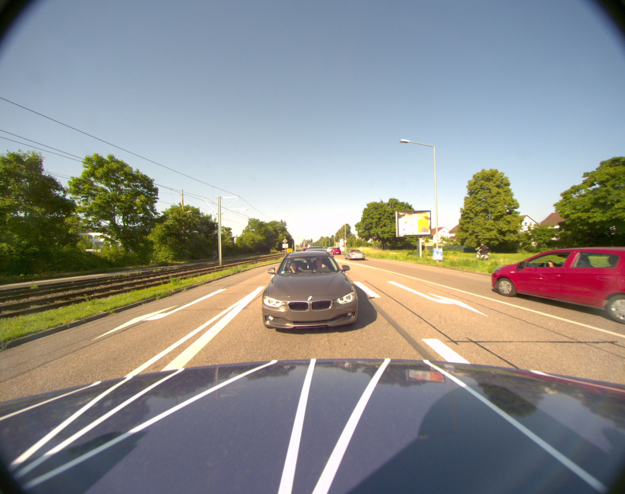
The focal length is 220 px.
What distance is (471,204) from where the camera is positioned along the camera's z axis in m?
39.0

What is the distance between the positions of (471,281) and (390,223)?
48753 mm

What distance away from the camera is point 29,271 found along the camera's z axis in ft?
52.4

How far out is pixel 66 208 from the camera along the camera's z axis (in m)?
17.1

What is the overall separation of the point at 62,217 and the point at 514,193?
187 feet

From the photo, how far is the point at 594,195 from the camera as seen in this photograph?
23312 mm

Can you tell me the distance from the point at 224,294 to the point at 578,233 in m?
45.1

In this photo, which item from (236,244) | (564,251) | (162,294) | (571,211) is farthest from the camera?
(236,244)

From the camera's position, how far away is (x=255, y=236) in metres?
62.5

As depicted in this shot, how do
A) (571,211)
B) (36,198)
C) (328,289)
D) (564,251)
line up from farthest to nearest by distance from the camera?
(564,251), (571,211), (36,198), (328,289)

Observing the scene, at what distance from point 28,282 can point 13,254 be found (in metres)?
2.34

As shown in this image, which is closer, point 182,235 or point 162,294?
point 162,294

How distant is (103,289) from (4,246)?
1113 cm

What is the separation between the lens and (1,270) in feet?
47.8

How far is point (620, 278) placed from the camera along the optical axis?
173 inches

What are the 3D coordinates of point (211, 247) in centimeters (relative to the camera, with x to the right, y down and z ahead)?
(-1850, -35, 3977)

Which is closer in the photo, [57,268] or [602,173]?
[57,268]

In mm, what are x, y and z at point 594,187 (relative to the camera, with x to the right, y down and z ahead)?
(30440, -6663, 23766)

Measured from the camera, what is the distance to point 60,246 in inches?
738

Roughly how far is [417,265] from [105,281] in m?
22.1

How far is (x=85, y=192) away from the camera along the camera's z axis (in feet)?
67.5

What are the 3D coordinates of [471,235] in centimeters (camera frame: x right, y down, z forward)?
(2813, -246, 3909)

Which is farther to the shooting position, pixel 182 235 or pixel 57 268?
pixel 182 235
